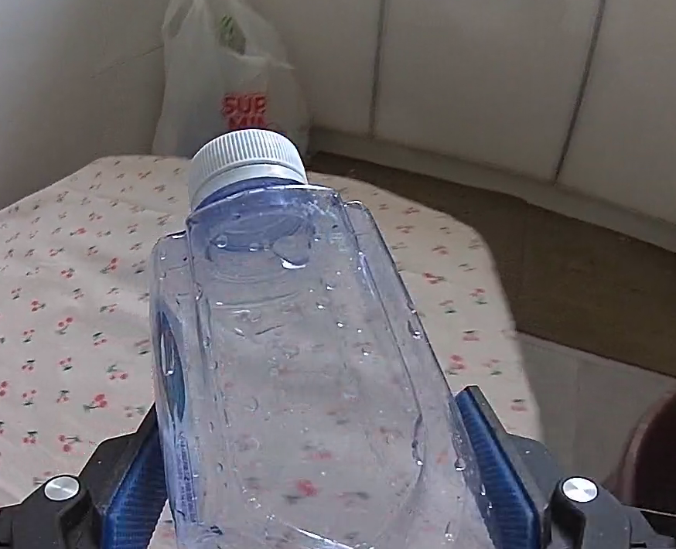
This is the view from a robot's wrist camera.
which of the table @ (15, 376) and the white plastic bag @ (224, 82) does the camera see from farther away The white plastic bag.
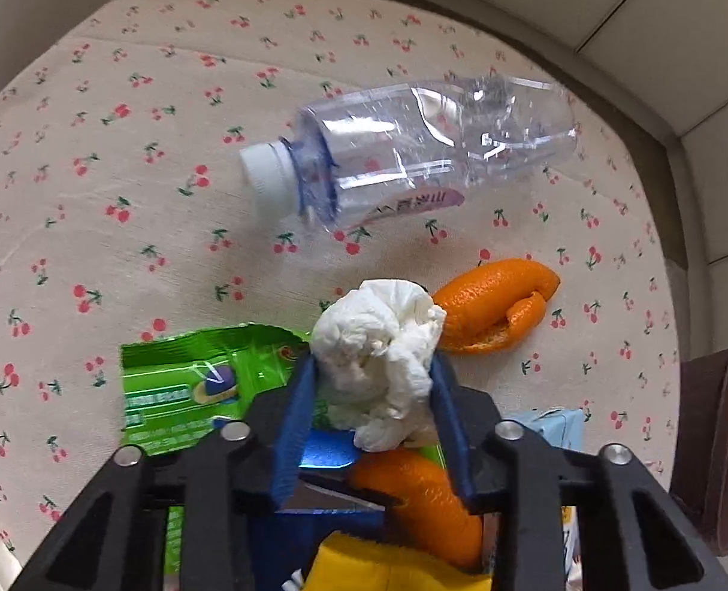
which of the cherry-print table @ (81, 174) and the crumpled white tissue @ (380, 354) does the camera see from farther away The cherry-print table.
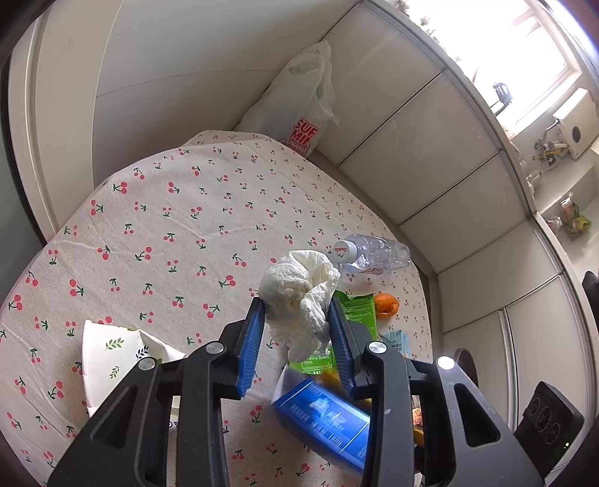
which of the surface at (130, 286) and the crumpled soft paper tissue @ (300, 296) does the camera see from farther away The surface at (130, 286).
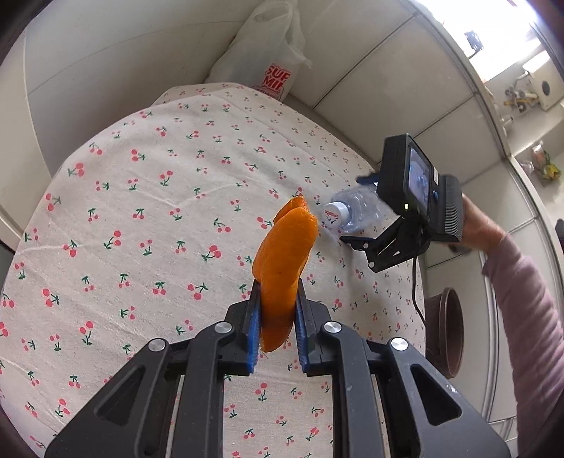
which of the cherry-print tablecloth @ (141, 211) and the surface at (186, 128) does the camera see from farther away The surface at (186, 128).
